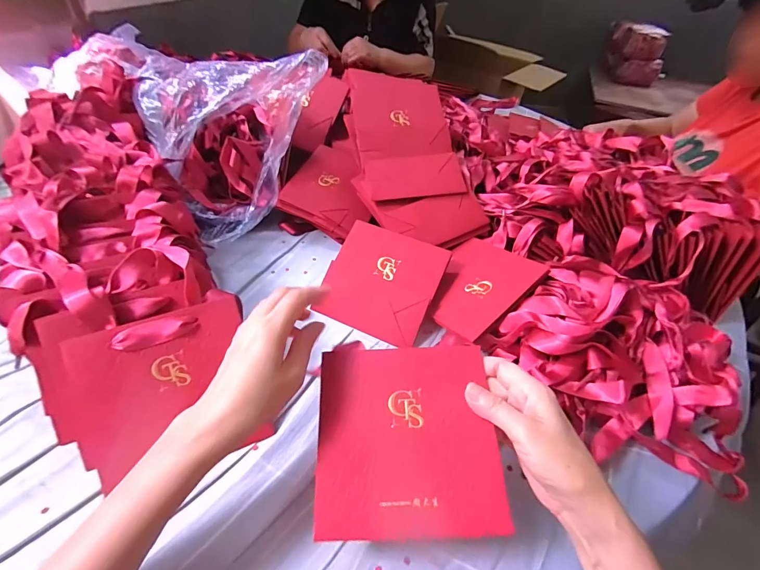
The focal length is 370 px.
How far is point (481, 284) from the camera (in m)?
0.472
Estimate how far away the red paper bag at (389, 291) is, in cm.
47.6
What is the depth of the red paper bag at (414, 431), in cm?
29.6
